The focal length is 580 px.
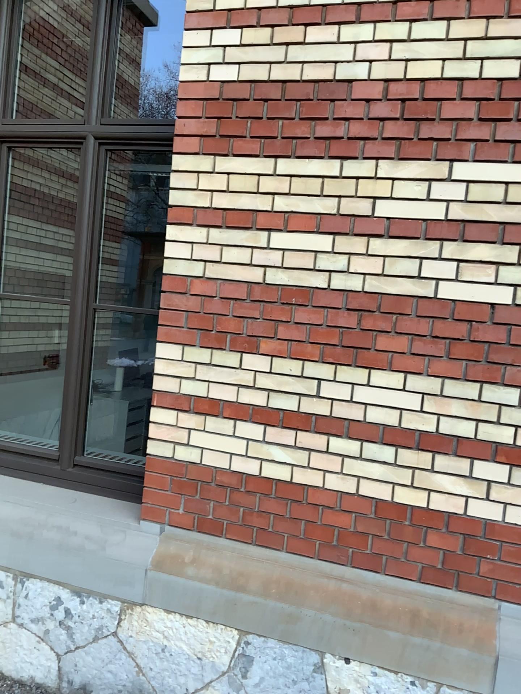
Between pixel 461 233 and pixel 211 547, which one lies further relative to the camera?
pixel 211 547

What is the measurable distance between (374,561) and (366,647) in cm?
30

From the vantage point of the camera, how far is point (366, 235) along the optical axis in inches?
85.1

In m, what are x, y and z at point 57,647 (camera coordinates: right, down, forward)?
(-0.88, 1.35, 2.52)

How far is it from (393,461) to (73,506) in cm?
144

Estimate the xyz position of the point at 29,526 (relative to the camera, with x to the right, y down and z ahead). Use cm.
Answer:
(-102, 83, 257)

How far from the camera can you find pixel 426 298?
2111 millimetres

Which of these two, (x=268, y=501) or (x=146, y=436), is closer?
(x=268, y=501)

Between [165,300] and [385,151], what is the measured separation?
1050 millimetres

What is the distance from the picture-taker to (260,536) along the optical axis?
232cm

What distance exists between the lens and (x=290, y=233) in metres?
2.24

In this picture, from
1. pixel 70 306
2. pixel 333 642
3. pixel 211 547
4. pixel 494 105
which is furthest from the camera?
pixel 70 306

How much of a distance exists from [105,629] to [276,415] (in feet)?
3.89

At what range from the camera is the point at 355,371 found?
2191 mm

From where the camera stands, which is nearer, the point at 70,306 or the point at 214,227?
the point at 214,227

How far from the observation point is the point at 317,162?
221 centimetres

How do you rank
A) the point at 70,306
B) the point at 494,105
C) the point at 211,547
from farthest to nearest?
the point at 70,306 > the point at 211,547 > the point at 494,105

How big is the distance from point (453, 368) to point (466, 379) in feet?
0.20

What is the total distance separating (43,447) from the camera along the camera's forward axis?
2.89 m

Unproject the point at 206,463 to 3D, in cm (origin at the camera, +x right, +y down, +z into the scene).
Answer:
(-22, 51, 238)

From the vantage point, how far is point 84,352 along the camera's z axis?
2791mm

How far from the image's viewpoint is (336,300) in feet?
7.23

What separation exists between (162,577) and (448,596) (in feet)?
3.65
